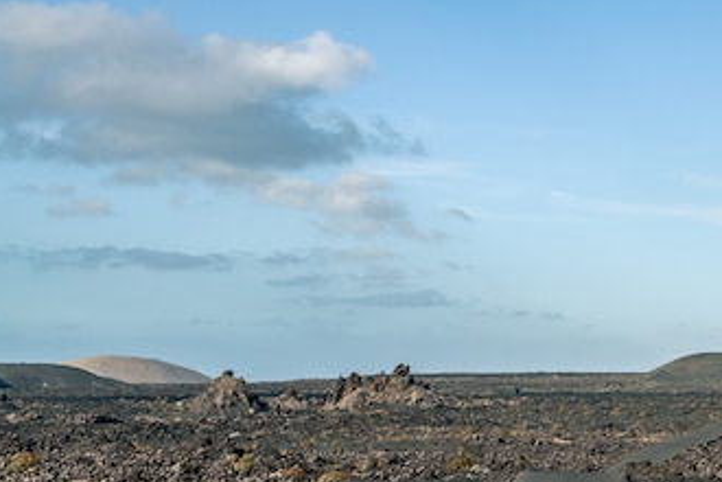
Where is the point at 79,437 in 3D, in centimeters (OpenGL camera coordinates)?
(-1675, -1174, -7378)

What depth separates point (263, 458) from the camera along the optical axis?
187 ft

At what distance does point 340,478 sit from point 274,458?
876 centimetres

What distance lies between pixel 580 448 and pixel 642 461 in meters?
12.9

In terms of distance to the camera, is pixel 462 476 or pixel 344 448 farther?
pixel 344 448

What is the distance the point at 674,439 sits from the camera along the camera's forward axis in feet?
249

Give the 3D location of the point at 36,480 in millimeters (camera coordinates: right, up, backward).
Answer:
(-12882, -9546, -49135)

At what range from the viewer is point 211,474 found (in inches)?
2004

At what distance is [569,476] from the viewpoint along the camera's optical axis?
166ft

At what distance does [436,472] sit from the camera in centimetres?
5344

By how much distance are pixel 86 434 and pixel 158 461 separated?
20.6 metres

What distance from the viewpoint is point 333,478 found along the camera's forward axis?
4911cm

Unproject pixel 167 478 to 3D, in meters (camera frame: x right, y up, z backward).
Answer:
(-7.68, -9.46, -48.87)

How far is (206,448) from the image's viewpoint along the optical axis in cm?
6511

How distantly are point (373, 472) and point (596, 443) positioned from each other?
2637cm

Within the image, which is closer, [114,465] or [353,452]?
[114,465]

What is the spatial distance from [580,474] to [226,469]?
1528 cm

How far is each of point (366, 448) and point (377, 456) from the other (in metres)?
9.00

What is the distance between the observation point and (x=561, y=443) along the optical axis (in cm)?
7508

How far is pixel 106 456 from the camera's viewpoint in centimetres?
6048
